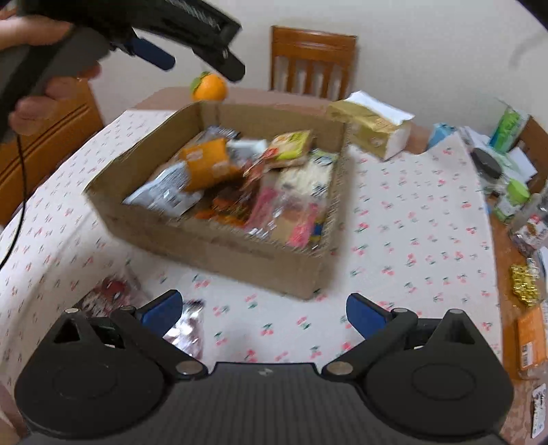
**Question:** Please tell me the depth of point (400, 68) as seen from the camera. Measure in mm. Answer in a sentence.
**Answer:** It's 857 millimetres away.

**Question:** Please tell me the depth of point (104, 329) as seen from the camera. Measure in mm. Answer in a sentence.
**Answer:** It's 73 millimetres away.

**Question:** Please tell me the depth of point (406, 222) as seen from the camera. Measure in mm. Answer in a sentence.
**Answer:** It's 300 millimetres away.

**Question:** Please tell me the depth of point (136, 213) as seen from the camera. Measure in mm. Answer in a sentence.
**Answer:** It's 210 millimetres away.

